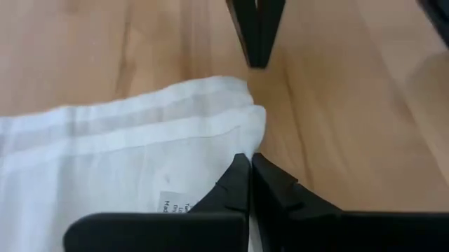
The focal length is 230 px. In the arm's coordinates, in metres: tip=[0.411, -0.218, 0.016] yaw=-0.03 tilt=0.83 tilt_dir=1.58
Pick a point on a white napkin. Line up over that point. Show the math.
White napkin: at (94, 157)
Spot straight below the gripper: (246, 178)
Gap right in the image ≈ -0.090 m
Gap up in the image ≈ 0.013 m
Image right, in the arm's axes = (cos(yaw), sin(yaw)) = (cos(-0.03), sin(-0.03)) = (1.000, -0.030)
Image up, in the arm's axes = (-sin(yaw), cos(yaw)) = (0.030, 1.000)
Move = gap right × image right + gap up × image up = -0.090 × (1.000, -0.030) + 0.013 × (0.030, 1.000) = (-0.090, 0.016) m
Goal = tip + move = (0.411, -0.218) + (-0.090, 0.016) = (0.321, -0.202) m
Distance to move = √((-0.090)² + 0.016²) = 0.091 m
Already lined up (within 0.02 m)? 0.091 ≥ 0.02, so no
